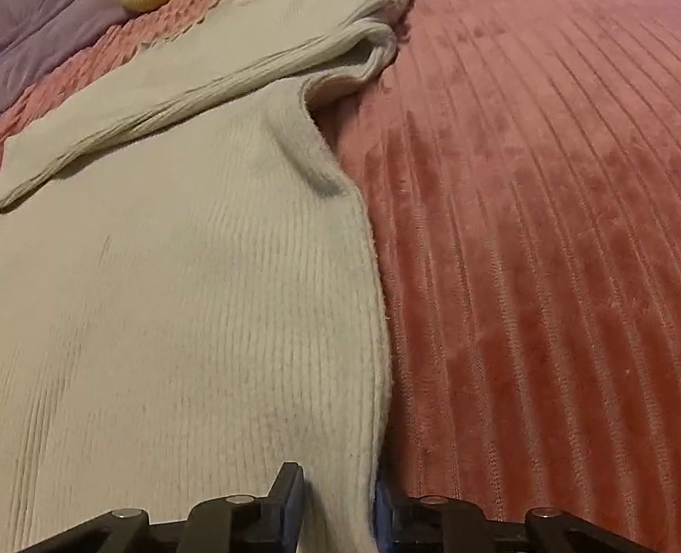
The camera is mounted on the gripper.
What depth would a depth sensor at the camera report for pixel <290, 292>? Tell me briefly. Close to 0.188 m.
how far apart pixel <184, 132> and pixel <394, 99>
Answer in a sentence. It comes to 0.140 m.
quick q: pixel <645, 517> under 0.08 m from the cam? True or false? false
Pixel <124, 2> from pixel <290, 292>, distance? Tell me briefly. approx 0.750 m
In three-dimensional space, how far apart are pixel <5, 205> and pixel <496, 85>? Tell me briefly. 0.403 m
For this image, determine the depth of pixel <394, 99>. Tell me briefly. 0.254 m or so.
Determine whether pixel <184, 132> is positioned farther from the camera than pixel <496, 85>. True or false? true
